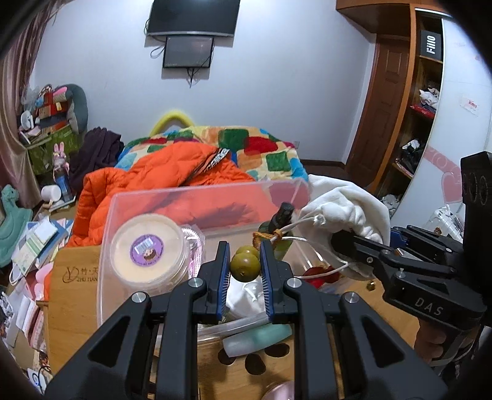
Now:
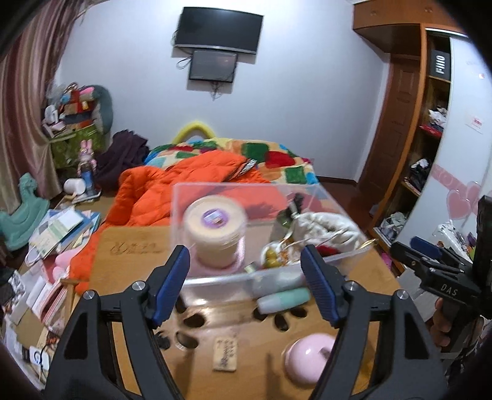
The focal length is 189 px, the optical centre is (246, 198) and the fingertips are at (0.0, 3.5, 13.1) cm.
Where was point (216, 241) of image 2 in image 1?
[143, 286]
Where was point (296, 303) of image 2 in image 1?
[273, 341]
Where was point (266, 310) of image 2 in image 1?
[235, 352]
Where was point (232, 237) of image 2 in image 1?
[168, 280]
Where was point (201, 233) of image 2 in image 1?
[128, 273]
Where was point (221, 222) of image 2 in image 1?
[154, 255]
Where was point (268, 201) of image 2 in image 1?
[240, 200]
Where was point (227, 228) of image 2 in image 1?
[159, 265]
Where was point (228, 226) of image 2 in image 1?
[162, 261]
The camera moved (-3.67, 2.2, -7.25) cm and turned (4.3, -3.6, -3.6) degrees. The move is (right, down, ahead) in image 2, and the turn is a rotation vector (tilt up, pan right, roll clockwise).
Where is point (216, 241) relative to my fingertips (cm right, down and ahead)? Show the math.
In image 1: (143, 286)
Lens distortion: too large to triangulate
Depth by eye: about 17.9 cm
Right of the camera = (x - centre x) * depth / focal length = (216 - 246) * 17.9 / 189 = -2.8 cm
Down from the camera = (y - centre y) * depth / focal length = (241 - 198) * 17.9 / 189 = 4.1 cm
From the fingertips = (right, down, depth) - fingertips = (-2.8, 4.1, 17.9) - (0.0, 3.5, 13.1) = (-2.8, 0.6, 4.8) cm
Would closing now pinch that exact spot? no
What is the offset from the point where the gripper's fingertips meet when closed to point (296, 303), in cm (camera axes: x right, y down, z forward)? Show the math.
In image 1: (273, 341)
Lens distortion: too large to triangulate
Depth by eye: about 20.8 cm
Right of the camera: about 6.4 cm
Down from the camera: about 13.3 cm
From the fingertips = (right, down, depth) - fingertips = (6.4, 13.3, 20.8) - (0.0, 3.5, 13.1) = (6.4, 9.8, 7.7) cm
Would closing now pinch that exact spot? no
